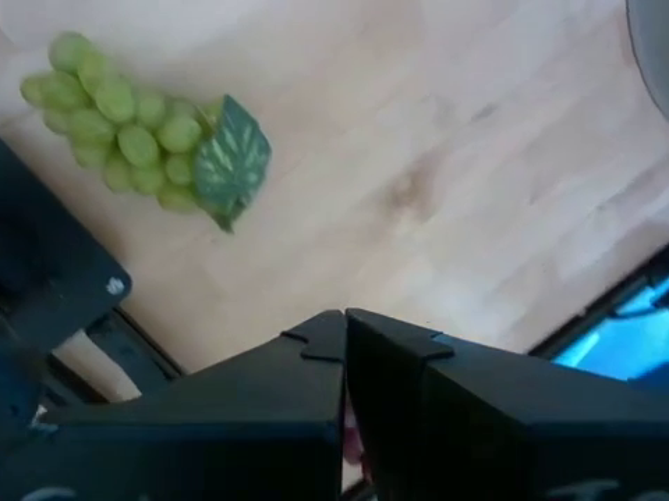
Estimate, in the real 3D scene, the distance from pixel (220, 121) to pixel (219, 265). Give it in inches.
4.3in
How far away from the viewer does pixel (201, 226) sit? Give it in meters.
0.286m
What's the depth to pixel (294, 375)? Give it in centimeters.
6.1cm
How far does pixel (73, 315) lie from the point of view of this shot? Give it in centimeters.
24.6cm
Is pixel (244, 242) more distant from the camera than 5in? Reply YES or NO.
YES
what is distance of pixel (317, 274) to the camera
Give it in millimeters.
331mm
